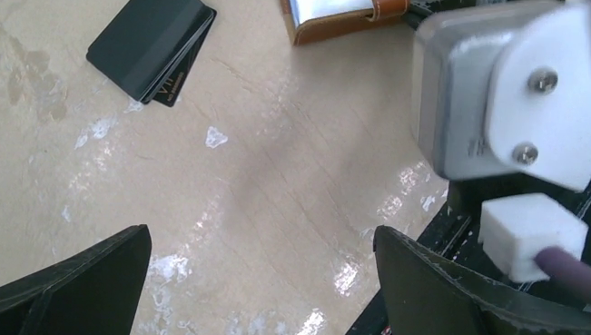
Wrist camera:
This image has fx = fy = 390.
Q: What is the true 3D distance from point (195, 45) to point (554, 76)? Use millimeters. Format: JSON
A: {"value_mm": 267}
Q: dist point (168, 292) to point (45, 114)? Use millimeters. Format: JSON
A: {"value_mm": 173}
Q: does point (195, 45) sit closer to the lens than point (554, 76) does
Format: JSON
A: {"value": false}
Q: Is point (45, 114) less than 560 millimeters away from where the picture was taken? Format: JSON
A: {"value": true}
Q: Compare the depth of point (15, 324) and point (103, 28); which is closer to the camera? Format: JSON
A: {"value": "point (15, 324)"}
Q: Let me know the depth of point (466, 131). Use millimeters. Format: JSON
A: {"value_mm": 99}
